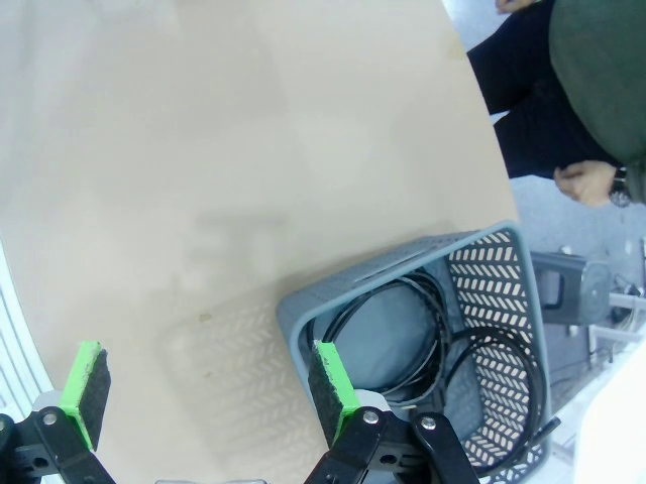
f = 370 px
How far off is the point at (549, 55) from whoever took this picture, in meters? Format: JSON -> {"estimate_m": 0.435}
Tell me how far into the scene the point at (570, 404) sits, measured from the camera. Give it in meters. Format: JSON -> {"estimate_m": 1.049}
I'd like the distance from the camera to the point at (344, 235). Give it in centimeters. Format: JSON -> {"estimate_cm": 36.4}
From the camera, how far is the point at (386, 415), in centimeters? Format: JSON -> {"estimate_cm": 9.5}
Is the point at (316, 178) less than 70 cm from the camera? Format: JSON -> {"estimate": true}
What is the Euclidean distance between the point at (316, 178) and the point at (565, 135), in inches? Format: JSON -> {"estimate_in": 16.4}
